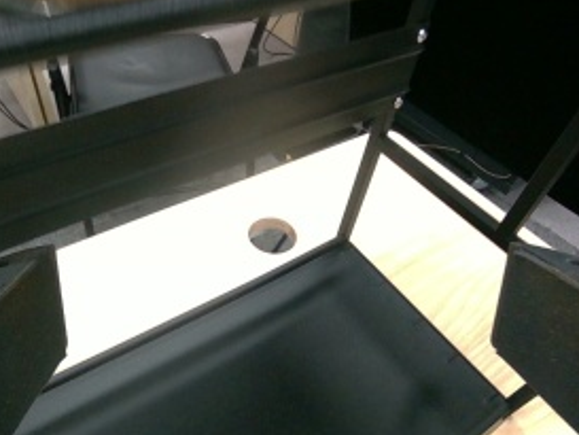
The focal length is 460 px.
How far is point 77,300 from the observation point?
378 millimetres

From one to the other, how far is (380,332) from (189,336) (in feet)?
0.536

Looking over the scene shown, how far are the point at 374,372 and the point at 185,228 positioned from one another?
222 mm

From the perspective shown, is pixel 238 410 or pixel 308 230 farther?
pixel 308 230

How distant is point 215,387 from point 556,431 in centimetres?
26.4

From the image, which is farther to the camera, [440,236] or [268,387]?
[440,236]

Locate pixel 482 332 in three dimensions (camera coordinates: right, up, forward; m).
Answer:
(0.167, -0.101, 0.422)

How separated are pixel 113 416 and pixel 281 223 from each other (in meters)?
0.244

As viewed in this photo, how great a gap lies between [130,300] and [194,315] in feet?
0.192

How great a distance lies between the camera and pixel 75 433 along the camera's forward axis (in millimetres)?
303

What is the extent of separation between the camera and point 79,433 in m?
0.304

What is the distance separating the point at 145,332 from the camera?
1.190 feet

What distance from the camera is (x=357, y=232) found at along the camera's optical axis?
48.5 cm

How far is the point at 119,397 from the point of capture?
0.325 meters

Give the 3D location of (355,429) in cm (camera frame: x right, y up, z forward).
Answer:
(4.7, -15.6, 34.1)

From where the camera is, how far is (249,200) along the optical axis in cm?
50.1

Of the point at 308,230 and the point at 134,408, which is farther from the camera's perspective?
the point at 308,230

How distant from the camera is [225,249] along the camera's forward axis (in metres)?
0.446

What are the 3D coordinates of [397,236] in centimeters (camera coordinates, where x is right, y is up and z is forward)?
(10.9, -2.0, 49.0)

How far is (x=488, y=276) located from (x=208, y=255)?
0.271 meters

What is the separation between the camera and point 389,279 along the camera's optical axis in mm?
447
